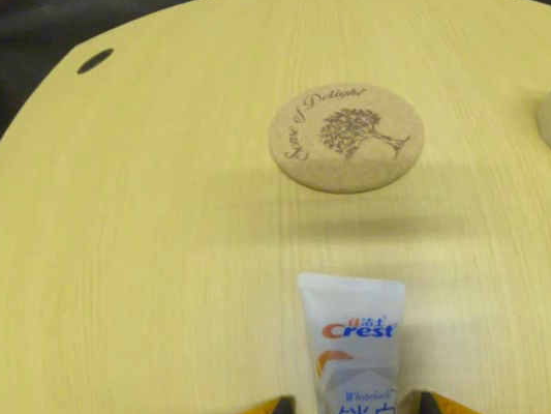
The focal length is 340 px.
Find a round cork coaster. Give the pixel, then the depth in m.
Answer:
(345, 138), 0.198 m

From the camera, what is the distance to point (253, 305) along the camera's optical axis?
0.16 meters

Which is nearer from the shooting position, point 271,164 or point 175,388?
point 175,388

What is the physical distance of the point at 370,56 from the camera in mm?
242

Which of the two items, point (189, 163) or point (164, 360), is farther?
point (189, 163)

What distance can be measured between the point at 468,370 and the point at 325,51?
0.28 m

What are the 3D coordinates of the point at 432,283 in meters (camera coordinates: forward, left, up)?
(0.145, -0.077, -0.041)

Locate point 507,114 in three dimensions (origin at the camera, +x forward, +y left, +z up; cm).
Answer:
(18.8, -15.7, 8.6)

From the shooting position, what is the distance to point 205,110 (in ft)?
0.81

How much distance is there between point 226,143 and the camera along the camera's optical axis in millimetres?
220

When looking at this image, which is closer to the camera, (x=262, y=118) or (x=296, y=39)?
(x=262, y=118)

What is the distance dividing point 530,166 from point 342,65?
0.538 feet

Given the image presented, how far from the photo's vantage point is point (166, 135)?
0.24 meters

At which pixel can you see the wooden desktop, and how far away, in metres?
(128, 281), 0.188 metres

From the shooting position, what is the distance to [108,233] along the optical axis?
8.29 inches

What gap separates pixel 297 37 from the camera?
278 millimetres

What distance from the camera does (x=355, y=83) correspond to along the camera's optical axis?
0.23 metres

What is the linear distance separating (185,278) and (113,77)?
31.4 cm

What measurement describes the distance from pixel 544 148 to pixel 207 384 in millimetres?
268

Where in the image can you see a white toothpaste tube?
[356,374]
